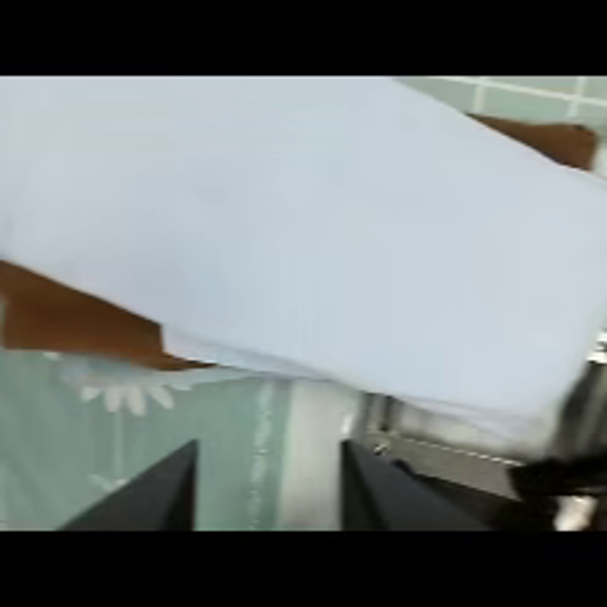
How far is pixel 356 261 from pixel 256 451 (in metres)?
0.215

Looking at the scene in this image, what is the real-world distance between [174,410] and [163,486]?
13.95 inches

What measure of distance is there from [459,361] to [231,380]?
0.195m

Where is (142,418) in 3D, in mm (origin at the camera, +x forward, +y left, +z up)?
(514, 100, -68)

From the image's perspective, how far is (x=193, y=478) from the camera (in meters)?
0.180

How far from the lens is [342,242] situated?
343 mm

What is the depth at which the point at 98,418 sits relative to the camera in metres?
0.522

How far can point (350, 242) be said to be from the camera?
342mm

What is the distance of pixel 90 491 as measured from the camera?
21.82 inches

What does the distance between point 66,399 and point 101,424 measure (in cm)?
3.6

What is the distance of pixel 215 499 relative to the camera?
1.735ft

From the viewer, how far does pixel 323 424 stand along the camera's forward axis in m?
0.479

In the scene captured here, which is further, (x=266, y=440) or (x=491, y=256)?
(x=266, y=440)

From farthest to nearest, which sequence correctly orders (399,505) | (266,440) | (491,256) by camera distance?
(266,440), (491,256), (399,505)

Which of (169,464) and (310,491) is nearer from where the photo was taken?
(169,464)

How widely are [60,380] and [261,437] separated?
0.173 metres

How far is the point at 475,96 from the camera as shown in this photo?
37.6cm

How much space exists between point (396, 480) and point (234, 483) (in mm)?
372

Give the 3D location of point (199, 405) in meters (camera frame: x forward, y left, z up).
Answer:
(0.498, 0.052, -0.055)

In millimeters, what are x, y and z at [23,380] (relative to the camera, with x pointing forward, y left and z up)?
(523, 202, -37)

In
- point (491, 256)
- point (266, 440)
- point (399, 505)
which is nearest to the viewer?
point (399, 505)

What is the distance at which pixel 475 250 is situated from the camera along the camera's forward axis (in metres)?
0.335

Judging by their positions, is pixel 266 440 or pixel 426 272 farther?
pixel 266 440
